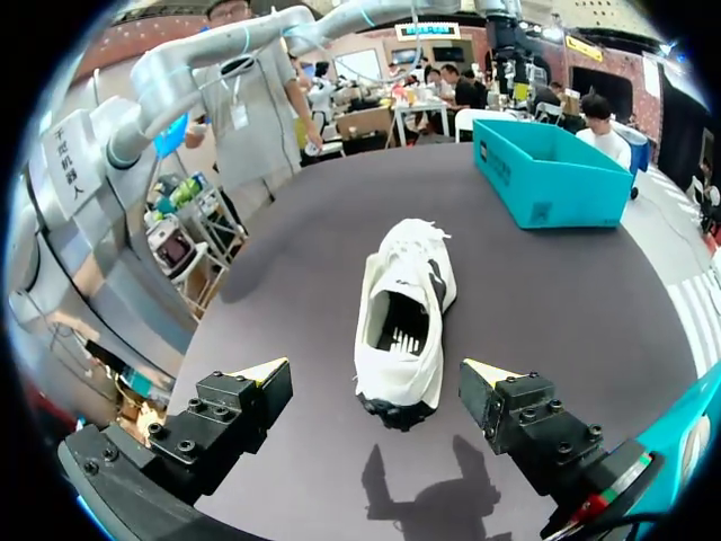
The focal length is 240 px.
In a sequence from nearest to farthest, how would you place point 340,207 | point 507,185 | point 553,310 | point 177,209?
point 553,310 → point 507,185 → point 340,207 → point 177,209

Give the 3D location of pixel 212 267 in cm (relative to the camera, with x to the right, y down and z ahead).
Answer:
(-147.6, -8.6, 176.9)

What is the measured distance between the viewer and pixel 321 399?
0.837 ft

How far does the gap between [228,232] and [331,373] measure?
222.1cm

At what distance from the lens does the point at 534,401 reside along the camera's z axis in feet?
0.202

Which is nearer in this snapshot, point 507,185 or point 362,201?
point 507,185

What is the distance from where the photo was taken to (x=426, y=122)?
2422 millimetres

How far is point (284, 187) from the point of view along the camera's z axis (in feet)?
2.572

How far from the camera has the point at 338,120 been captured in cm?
222.6

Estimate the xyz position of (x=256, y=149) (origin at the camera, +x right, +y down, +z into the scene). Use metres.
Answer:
(-0.497, -0.529, 0.787)

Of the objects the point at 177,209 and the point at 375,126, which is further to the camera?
the point at 375,126

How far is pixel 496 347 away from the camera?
10.03 inches

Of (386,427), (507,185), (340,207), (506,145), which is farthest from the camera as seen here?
(340,207)

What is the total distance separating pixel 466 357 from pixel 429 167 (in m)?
0.571

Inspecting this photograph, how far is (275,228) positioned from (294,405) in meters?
0.459

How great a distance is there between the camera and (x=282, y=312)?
365 mm

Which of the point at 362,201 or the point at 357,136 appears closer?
the point at 362,201

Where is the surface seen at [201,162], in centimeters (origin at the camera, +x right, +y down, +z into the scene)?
(-213.2, -139.0, 205.0)

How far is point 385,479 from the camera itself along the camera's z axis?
17.8 cm

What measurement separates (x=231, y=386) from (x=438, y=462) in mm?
220

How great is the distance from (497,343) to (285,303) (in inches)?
12.88

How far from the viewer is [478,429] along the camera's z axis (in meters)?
0.195

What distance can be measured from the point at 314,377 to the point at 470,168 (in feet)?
2.119
